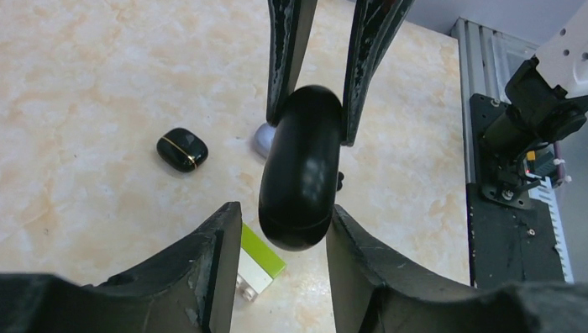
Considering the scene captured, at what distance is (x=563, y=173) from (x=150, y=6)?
657 mm

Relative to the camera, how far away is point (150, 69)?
18.54 inches

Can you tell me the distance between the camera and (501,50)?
68.5 centimetres

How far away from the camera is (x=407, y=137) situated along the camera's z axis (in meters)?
0.513

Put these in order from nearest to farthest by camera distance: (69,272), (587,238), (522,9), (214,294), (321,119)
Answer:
(214,294) < (321,119) < (69,272) < (587,238) < (522,9)

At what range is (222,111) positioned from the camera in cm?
46.2

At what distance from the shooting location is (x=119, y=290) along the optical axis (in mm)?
62

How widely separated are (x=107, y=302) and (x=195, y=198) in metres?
0.357

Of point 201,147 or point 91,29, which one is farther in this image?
point 91,29

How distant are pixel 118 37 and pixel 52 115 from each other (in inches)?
5.97

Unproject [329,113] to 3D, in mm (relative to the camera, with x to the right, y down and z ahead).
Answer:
(12, -18, 128)

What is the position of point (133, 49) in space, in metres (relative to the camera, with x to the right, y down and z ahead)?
(-0.219, -0.159, 0.483)

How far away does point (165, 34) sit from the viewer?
0.512 metres

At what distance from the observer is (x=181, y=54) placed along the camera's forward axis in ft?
1.637

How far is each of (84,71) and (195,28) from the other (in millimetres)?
171

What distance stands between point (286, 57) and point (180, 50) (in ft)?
1.407

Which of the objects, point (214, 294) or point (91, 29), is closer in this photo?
point (214, 294)

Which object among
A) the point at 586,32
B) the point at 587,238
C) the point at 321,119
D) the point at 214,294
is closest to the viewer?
the point at 214,294

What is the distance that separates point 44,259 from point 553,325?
1.281 feet

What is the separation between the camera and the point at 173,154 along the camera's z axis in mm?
389

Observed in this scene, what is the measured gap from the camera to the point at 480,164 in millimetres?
502

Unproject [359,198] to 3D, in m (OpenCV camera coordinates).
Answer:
(0.077, 0.038, 0.439)

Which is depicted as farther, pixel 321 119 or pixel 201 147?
pixel 201 147
